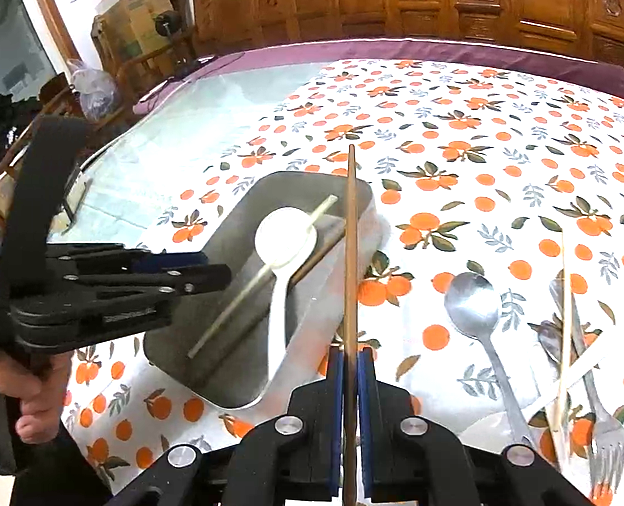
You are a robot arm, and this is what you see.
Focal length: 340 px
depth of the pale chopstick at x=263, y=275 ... 302mm
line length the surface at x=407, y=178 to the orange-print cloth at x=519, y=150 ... 148mm
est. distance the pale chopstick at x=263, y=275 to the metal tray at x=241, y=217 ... 60mm
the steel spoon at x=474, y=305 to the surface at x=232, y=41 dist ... 1850mm
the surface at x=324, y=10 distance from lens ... 1198mm
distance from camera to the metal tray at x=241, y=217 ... 315mm
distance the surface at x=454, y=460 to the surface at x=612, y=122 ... 558mm
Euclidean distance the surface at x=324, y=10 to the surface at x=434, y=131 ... 1198mm
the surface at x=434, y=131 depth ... 401mm
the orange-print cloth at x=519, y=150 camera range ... 339mm
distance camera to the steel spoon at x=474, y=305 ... 225mm
